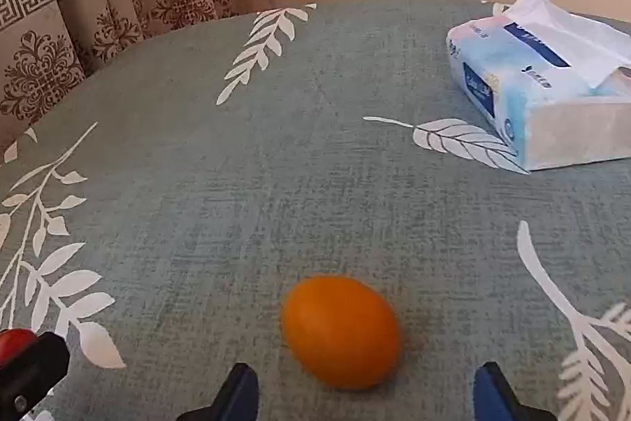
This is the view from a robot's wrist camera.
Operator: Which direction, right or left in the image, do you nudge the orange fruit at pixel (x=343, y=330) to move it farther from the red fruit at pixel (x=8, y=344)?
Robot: right
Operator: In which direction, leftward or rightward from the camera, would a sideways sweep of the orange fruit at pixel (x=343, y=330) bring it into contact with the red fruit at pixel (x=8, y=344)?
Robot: leftward
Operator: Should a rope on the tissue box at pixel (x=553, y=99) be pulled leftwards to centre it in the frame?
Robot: yes
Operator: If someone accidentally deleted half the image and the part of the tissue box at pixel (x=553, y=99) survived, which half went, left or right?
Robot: left
